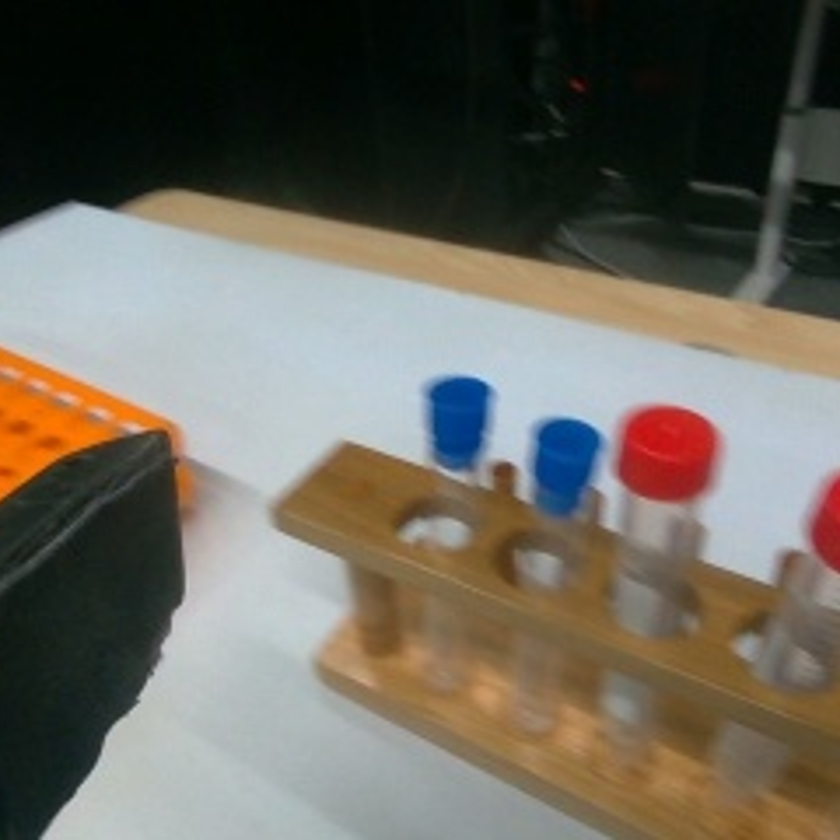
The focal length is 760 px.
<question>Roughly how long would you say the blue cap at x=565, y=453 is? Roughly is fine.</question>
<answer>Approximately 22 mm.</answer>
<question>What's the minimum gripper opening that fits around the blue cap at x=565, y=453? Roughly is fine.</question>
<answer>Approximately 12 mm.</answer>
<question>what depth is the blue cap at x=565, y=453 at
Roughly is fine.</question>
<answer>Approximately 169 mm.</answer>
